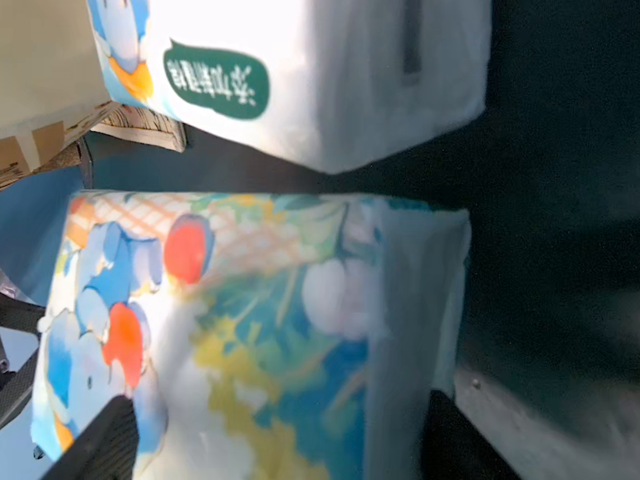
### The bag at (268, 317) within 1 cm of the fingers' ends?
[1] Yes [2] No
[2] No

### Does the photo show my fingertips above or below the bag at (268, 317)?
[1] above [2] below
[2] below

